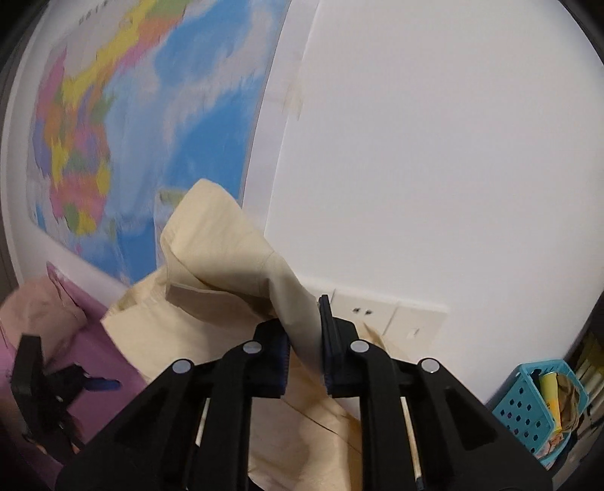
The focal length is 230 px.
From the lens, the wall map @ 132,113 is about 0.226 meters away.
From the lens, the surface at 249,97 is about 0.215 meters away.
From the lens, the surface at 437,299 is about 0.268 meters away.
From the lens, the surface at 383,57 is about 0.184 meters away.
From the lens, the surface at 227,136 is about 0.232 meters away.
